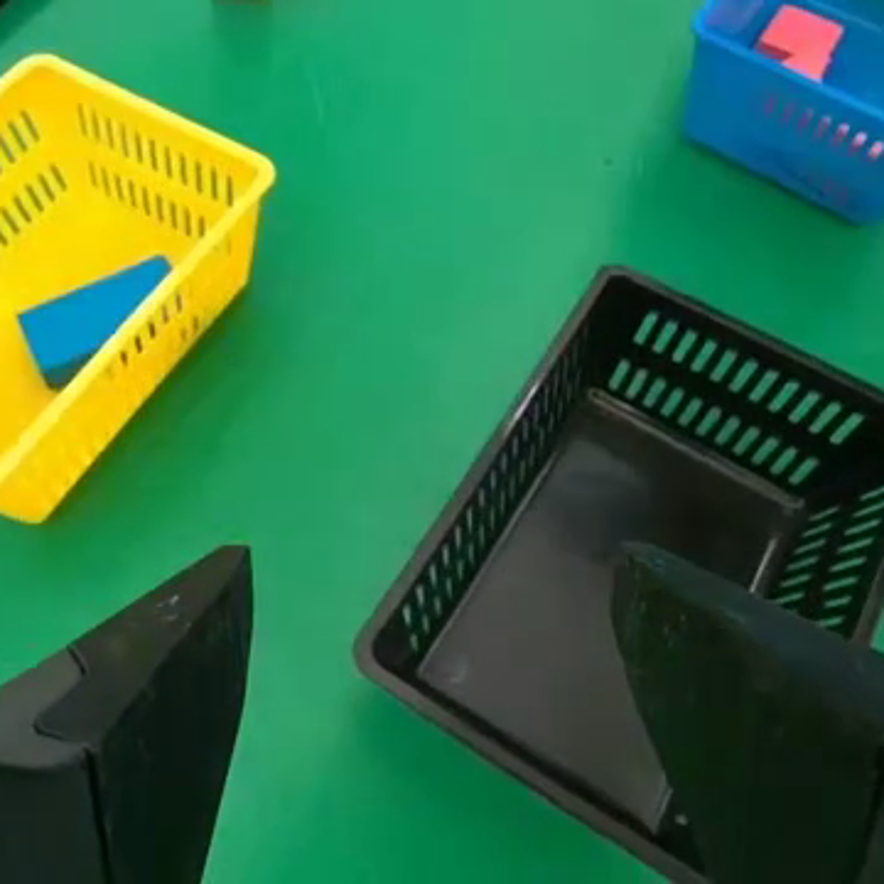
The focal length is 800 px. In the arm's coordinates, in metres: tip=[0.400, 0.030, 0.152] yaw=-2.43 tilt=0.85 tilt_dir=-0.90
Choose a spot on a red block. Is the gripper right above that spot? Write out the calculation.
Red block: at (799, 38)
Where the gripper would land: (375, 749)
Error right in the image: about 0.193 m
Error up in the image: about 0.297 m
Image right, in the arm's axes = (cos(yaw), sin(yaw)) = (cos(-2.43), sin(-2.43)) = (-0.757, -0.653)
Image up, in the arm's axes = (-sin(yaw), cos(yaw)) = (0.653, -0.757)
Move = error right * image right + error up * image up = 0.193 * (-0.757, -0.653) + 0.297 * (0.653, -0.757) = (0.048, -0.351) m
New position = tip + move = (0.400, 0.030) + (0.048, -0.351) = (0.448, -0.321) m
Distance to move = sqrt(0.048^2 + (-0.351)^2) = 0.354 m
Lined up (within 0.02 m)? 0.354 >= 0.02, so no
